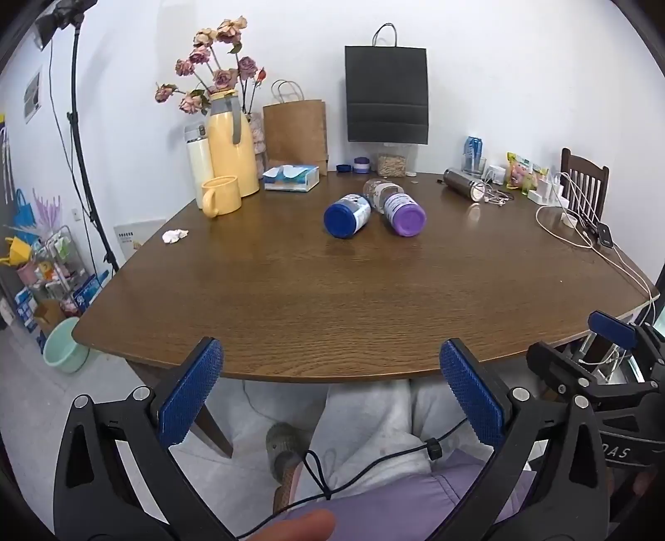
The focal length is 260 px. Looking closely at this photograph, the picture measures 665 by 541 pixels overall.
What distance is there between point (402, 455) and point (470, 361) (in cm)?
23.5

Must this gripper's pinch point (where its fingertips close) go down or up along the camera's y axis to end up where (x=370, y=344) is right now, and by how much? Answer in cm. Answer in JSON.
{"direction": "down", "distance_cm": 5.1}

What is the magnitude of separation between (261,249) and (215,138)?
37.3cm

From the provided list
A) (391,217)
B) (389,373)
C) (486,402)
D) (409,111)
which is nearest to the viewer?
(486,402)

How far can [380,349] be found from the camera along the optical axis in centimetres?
26.4

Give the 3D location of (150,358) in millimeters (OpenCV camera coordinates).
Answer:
(-222, 113, 245)

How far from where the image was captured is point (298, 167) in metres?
0.676

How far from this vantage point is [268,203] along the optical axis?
0.623m

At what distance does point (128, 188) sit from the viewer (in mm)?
906

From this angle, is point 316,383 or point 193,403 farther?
point 316,383

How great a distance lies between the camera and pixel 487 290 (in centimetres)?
33.0

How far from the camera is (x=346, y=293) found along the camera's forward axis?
0.340 metres

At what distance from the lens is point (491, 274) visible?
36.1 cm

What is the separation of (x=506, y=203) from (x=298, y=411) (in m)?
0.982

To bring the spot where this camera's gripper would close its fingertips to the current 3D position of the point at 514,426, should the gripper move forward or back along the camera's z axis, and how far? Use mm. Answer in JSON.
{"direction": "back", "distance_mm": 85}

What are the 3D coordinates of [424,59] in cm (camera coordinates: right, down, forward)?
(27.9, -61.5, 53.7)

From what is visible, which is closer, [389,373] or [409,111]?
[389,373]

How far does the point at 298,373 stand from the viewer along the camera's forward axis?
0.243m

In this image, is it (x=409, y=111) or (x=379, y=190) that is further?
(x=409, y=111)

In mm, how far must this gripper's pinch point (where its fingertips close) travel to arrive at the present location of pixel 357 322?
173

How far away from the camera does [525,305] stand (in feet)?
0.974

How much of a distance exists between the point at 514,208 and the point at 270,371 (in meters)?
0.776

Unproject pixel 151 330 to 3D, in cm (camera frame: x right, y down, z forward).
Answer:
(-24.4, 8.7, 28.1)

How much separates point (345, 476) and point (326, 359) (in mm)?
142

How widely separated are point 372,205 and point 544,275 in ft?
1.299

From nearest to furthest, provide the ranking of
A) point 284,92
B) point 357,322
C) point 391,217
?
point 357,322 → point 391,217 → point 284,92

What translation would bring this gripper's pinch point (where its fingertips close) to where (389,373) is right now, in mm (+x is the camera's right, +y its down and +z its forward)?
(60, 73, 107)
